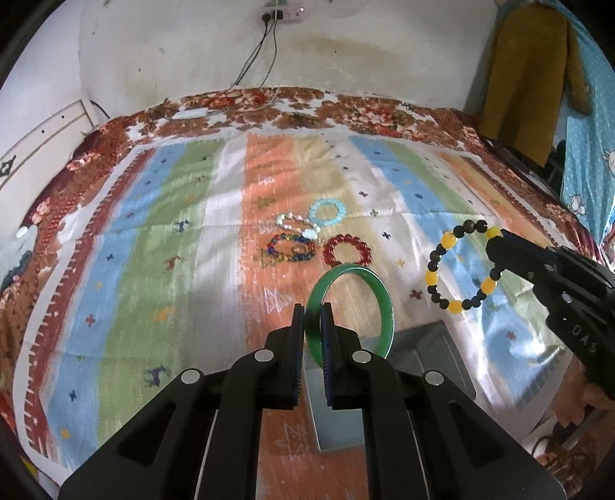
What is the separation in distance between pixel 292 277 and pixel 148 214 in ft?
0.972

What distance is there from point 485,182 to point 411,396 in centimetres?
87.5

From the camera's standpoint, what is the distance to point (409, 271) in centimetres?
32.8

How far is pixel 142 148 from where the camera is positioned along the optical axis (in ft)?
1.810

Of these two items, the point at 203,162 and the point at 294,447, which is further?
the point at 203,162

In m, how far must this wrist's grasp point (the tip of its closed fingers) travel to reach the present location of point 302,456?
0.149

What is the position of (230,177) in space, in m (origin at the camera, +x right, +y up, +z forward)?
(-0.169, 0.157, 0.450)

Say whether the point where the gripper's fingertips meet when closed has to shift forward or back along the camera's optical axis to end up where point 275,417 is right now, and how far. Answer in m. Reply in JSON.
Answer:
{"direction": "forward", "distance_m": 0.049}

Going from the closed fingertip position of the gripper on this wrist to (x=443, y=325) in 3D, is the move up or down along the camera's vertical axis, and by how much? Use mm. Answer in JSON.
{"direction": "down", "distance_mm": 32}

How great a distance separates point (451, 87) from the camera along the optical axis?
0.884 m

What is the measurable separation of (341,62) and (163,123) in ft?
2.575

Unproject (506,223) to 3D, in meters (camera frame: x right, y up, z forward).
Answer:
(0.530, 0.083, 0.477)

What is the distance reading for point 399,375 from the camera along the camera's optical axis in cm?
6.9

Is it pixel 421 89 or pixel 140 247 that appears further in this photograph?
pixel 421 89

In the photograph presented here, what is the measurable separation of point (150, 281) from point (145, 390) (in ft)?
0.488

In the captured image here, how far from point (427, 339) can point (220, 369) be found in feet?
0.682

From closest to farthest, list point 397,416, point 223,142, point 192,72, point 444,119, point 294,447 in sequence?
point 397,416, point 294,447, point 223,142, point 192,72, point 444,119

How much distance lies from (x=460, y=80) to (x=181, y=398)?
5.084 feet

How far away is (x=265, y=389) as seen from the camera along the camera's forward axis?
0.208 feet

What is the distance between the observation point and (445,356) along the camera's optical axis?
182 millimetres

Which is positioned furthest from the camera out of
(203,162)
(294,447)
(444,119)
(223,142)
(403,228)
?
(444,119)

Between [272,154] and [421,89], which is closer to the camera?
[272,154]

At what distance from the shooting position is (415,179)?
52.9 centimetres

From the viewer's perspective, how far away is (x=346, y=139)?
656 millimetres

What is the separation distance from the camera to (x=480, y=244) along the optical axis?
397 mm

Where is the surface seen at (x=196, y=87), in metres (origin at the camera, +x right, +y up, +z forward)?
(-0.498, 0.716, 0.740)

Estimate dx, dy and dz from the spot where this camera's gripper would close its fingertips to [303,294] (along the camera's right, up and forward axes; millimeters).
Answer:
(-10, -14, 156)
